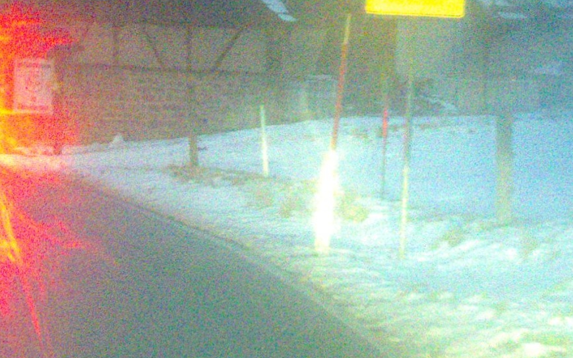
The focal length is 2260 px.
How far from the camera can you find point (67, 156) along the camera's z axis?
53977mm

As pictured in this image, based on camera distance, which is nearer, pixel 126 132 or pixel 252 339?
pixel 252 339

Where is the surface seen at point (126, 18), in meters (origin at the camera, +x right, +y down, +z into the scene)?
(-4.04, -4.02, 56.96)

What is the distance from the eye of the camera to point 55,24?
53.8 metres

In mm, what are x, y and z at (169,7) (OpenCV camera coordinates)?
(-2941, -4279, 56641)

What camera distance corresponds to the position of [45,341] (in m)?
14.2

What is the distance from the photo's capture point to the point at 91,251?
21190mm

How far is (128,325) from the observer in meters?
14.9

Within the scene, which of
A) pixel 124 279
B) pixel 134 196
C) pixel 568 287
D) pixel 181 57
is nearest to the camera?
pixel 568 287

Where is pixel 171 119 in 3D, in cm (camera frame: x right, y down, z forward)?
(-291, -150, 5683)

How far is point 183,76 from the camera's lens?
56.4 metres

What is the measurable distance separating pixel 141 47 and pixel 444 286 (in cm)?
4054

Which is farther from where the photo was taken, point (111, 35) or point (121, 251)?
point (111, 35)

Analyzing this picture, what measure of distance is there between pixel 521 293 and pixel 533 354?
3.89m

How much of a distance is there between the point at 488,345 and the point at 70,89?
3736cm

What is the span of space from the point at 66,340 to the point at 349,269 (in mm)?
6964

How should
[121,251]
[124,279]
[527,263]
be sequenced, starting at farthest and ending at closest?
1. [121,251]
2. [527,263]
3. [124,279]

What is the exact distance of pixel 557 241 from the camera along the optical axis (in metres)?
19.3

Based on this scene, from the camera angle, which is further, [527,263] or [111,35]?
[111,35]

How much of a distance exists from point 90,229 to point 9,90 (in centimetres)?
2959

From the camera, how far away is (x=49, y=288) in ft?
59.3

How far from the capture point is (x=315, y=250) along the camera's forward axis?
829 inches

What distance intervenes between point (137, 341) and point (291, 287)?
3919 mm
